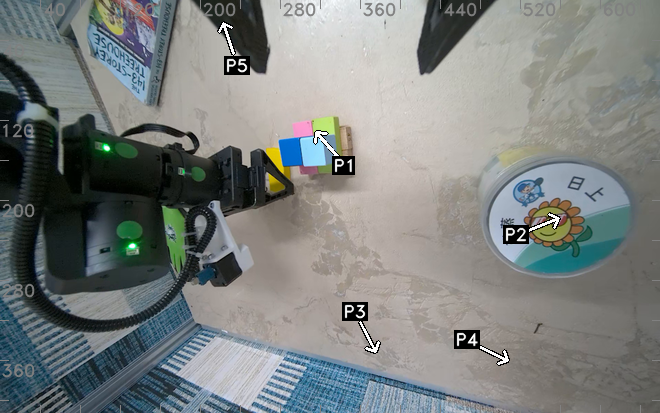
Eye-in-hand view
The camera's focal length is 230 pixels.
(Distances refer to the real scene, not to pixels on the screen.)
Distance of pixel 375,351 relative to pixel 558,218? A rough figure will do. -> About 33 cm apart.
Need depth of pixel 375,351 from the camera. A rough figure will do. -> That's 39 cm.
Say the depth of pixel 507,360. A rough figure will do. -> I'd estimate 30 cm.
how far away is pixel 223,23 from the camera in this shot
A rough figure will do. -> Looks like 6 cm.
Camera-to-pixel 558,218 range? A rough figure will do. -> I'd say 16 cm.
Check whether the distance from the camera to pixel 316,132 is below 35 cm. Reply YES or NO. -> YES
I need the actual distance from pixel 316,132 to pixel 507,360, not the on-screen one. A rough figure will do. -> 36 cm or so.
